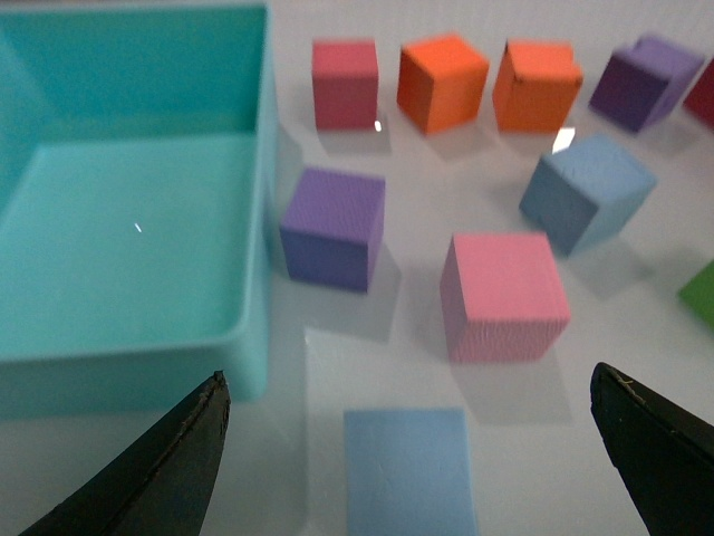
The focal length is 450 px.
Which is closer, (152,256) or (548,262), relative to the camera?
(548,262)

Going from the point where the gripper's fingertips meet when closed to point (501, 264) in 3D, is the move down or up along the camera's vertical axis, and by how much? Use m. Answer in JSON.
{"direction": "up", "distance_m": 0.028}

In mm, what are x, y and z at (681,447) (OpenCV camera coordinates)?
(55, 29, 75)

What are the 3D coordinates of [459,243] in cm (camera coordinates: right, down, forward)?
(6.3, -1.9, 27.4)

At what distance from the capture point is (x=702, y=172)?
407 millimetres

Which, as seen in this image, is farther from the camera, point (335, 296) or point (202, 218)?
point (202, 218)

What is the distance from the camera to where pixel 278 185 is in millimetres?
393

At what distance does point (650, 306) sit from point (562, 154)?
0.421ft

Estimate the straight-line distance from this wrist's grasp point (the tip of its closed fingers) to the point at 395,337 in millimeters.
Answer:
209

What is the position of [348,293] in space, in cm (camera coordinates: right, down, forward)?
(-0.6, 1.4, 32.9)

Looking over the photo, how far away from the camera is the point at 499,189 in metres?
0.39

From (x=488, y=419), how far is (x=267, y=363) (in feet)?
0.48

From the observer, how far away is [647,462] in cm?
8.3

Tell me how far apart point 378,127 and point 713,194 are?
12.09 inches

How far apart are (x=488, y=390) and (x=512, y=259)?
0.283 feet

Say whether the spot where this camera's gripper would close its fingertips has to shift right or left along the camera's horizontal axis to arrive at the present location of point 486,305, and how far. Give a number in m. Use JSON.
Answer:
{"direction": "right", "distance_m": 0.064}

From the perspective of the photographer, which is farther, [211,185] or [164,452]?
[211,185]

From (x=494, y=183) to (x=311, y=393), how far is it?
24.6 centimetres

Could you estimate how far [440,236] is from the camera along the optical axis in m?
0.36

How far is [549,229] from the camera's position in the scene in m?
0.35

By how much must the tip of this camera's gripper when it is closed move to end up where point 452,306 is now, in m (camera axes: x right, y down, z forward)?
(0.052, -0.001, 0.180)

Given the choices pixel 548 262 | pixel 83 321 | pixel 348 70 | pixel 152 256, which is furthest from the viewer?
pixel 348 70

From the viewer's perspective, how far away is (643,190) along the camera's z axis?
31.0cm

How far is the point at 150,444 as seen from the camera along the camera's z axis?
7.5 centimetres

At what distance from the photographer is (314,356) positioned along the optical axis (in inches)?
11.81

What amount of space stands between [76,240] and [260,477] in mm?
244

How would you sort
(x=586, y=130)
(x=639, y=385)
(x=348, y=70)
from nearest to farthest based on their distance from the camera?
(x=639, y=385)
(x=348, y=70)
(x=586, y=130)
